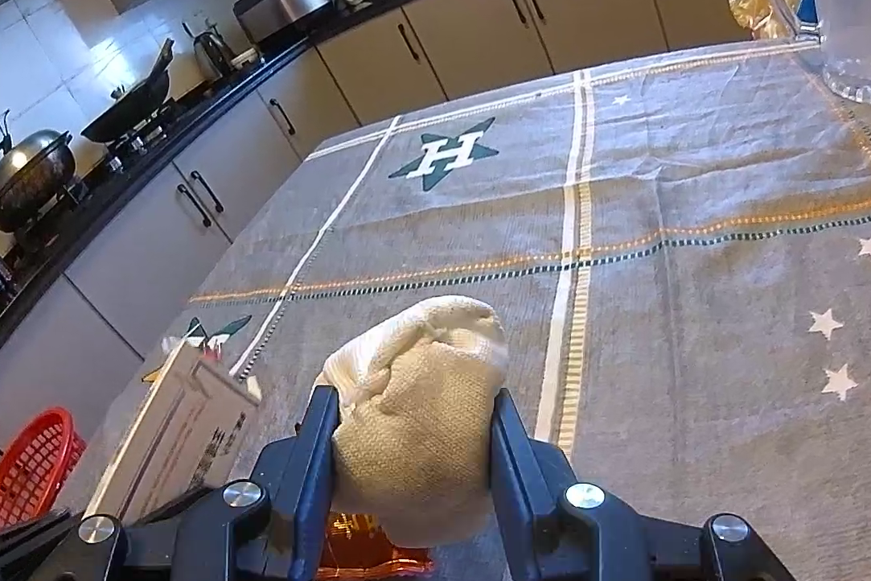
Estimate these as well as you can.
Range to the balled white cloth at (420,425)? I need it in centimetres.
10.3
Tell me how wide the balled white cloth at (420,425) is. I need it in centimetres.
3.5
